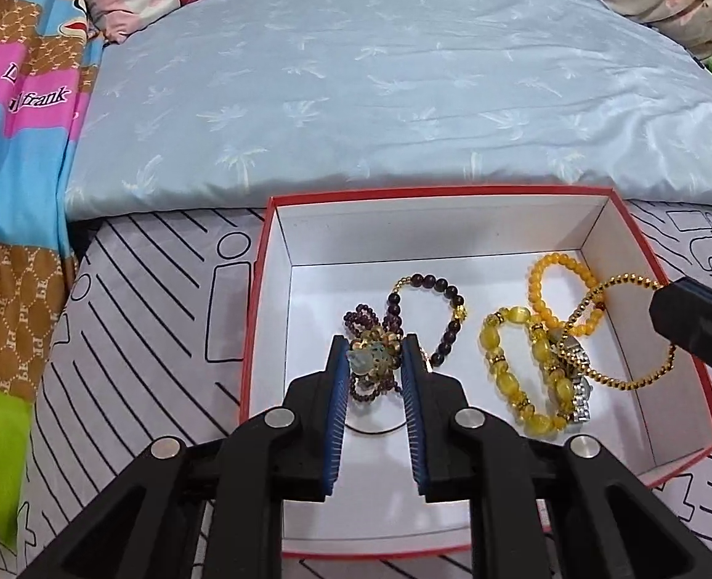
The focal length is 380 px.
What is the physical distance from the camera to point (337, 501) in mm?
177

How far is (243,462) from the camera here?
0.225 feet

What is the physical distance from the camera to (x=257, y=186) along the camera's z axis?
266 mm

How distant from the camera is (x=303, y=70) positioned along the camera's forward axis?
0.36m

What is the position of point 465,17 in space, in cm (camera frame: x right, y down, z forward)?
(17.8, -44.1, 48.5)

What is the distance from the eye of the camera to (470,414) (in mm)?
81

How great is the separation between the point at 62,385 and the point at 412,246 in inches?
10.77

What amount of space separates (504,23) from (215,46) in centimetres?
46.4

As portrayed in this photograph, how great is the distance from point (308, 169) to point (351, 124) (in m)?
0.07

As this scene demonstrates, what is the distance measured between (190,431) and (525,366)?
0.669 feet

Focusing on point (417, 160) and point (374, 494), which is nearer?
point (374, 494)

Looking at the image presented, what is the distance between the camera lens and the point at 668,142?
30.0 centimetres

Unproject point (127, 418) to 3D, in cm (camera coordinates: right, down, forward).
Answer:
(-14.4, 8.6, 19.9)

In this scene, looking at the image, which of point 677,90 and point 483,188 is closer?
point 483,188

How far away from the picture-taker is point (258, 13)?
0.50 metres

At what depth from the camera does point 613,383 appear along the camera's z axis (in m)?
0.19

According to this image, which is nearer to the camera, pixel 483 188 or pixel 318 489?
pixel 318 489
